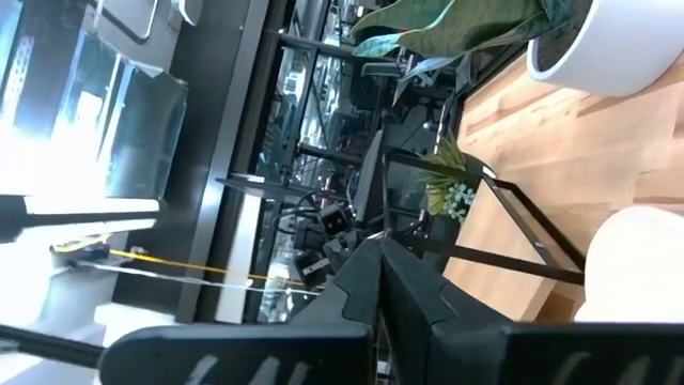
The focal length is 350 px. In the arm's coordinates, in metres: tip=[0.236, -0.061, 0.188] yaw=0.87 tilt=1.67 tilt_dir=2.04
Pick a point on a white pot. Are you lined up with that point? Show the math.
White pot: pixel (625, 48)
Going straight down, the gripper lands: right of the image
Offset right in the image ≈ 0.180 m (measured in the arm's xy plane; from this camera angle, the point appears left of the landing spot)
Offset up in the image ≈ 0.142 m
Image right, in the arm's axes = (cos(yaw), sin(yaw)) = (cos(0.87), sin(0.87)) = (0.645, 0.764)
Image up, in the arm's axes = (-sin(yaw), cos(yaw)) = (-0.764, 0.645)
Move = offset right × image right + offset up × image up = 0.180 × (0.645, 0.764) + 0.142 × (-0.764, 0.645) = (0.008, 0.229) m
New position = tip + move = (0.236, -0.061) + (0.008, 0.229) = (0.244, 0.168) m
Length of the move = √(0.008² + 0.229²) = 0.229 m
Lined up (within 0.02 m)? 0.229 ≥ 0.02, so no
